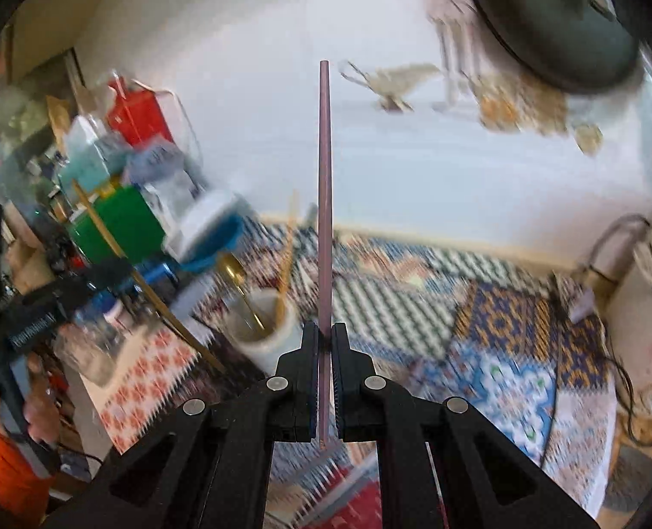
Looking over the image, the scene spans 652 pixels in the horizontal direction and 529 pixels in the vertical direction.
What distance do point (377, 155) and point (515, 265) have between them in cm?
28.5

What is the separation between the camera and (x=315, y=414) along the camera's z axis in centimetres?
7.4

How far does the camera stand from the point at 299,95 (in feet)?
1.12

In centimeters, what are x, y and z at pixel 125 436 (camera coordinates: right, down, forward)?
(-34.2, 29.5, 28.1)

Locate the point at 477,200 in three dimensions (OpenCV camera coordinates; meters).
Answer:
(0.224, -0.094, 0.337)

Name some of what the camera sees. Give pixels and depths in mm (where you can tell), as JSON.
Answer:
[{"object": "light wooden chopstick", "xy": [286, 262], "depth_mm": 508}, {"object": "gold spoon", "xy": [232, 271], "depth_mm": 319}, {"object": "white cup", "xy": [263, 330], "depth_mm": 338}, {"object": "thin purple chopstick", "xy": [323, 189]}, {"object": "patterned cloth", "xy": [499, 325], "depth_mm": 317}]

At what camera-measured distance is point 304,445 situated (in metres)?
0.27

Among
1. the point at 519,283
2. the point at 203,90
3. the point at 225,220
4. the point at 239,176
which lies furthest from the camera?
the point at 225,220

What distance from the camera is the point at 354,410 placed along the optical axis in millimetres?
73

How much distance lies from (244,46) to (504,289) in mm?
568

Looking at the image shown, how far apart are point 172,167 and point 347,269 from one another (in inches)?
16.23

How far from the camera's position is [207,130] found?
46.1 centimetres

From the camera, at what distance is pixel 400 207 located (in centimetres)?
41.3

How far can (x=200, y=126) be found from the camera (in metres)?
0.46

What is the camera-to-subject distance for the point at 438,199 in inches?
14.60

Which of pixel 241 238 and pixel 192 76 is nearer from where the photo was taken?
pixel 192 76

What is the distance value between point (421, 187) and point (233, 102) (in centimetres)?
35.4

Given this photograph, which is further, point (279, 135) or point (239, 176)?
point (239, 176)
